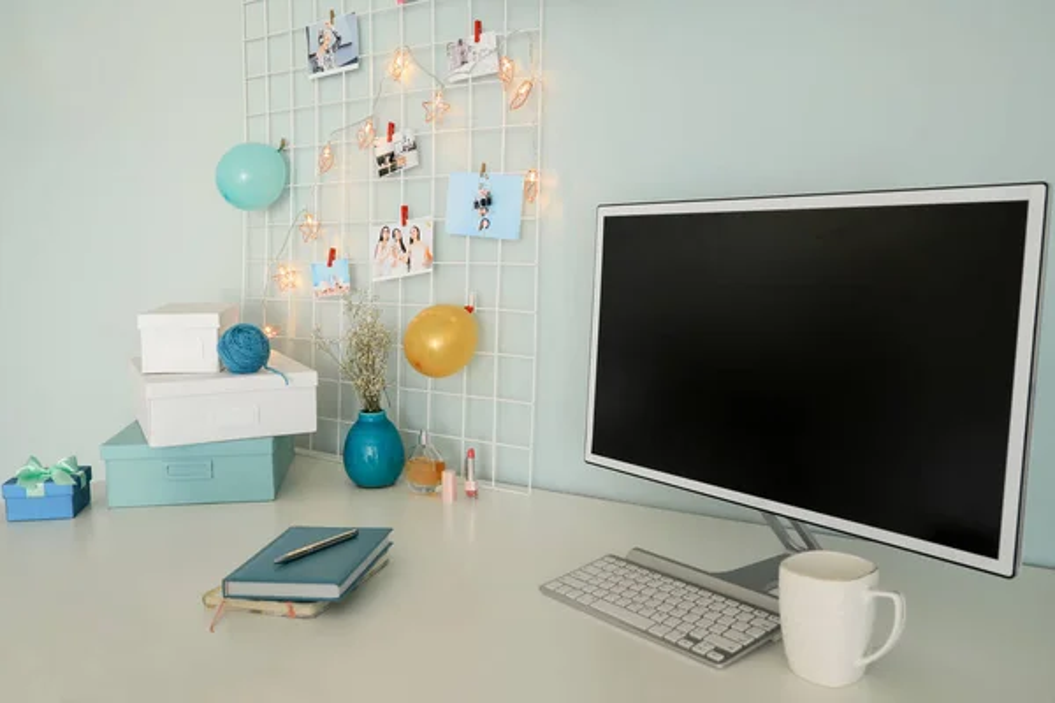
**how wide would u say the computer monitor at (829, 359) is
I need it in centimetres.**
50.4 cm

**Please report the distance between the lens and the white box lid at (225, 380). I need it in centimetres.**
188.0 cm

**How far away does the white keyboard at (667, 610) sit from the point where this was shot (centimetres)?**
147.0 cm

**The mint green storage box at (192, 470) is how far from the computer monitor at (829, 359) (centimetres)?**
96.1 cm

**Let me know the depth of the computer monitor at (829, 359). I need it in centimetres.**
145.0 cm

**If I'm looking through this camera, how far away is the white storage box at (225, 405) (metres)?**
1.884 m

